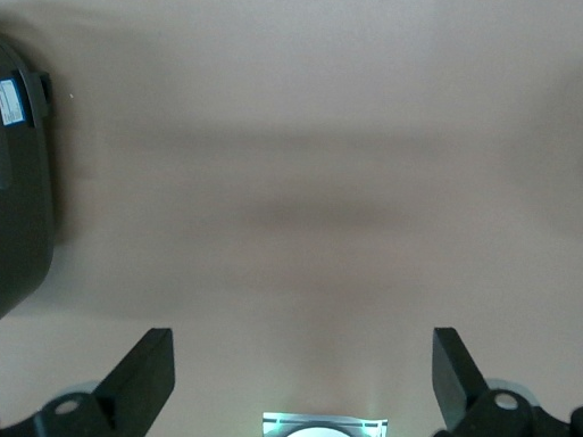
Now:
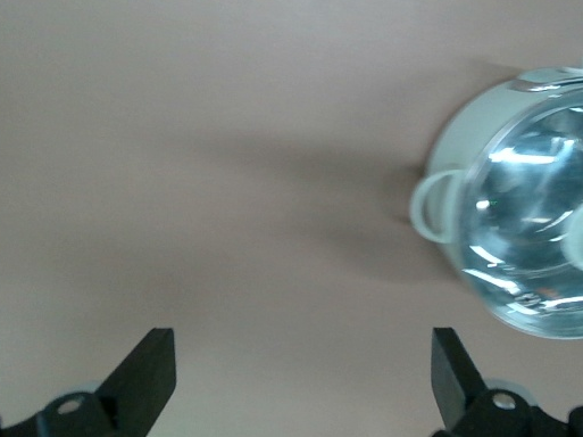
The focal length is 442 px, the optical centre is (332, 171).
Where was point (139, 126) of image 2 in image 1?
[359, 138]
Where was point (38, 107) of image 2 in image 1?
[268, 135]
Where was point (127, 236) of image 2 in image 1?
[353, 237]
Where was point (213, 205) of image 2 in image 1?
[428, 198]
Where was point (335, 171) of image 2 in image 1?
[538, 150]
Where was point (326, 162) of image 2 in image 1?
[530, 143]
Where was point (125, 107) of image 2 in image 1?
[346, 122]
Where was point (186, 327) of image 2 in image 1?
[409, 312]
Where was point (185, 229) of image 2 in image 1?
[404, 224]
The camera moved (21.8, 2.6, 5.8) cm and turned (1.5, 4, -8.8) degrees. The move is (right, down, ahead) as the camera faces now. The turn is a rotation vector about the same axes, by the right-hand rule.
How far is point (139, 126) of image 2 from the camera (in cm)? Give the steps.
Match in image 1: (359, 138)
Lens distortion: small
Without the rotation = (359, 138) rotated by (-1.5, -4, 8.8) degrees = (332, 152)
Disparity in x = 332 - 139 = 193 px
Pixels from centre = 332 - 332 = 0 px
Depth = (focal length · move right - pixels from centre · move ahead) / disparity = (442 · 21.8 - 0 · 5.8) / 193 = (9635.6 - 0) / 193 = 9635.6 / 193 = 49.9 cm
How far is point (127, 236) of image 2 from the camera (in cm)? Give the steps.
Match in image 1: (353, 237)
Lens distortion: small
Without the rotation = (353, 237) rotated by (-1.5, -4, 8.8) degrees = (311, 249)
Disparity in x = 311 - 127 = 184 px
Pixels from centre = 311 - 332 = -21 px
Depth = (focal length · move right - pixels from centre · move ahead) / disparity = (442 · 21.8 - (-21) · 5.8) / 184 = (9635.6 - (-121.8)) / 184 = 9757.4 / 184 = 53.0 cm
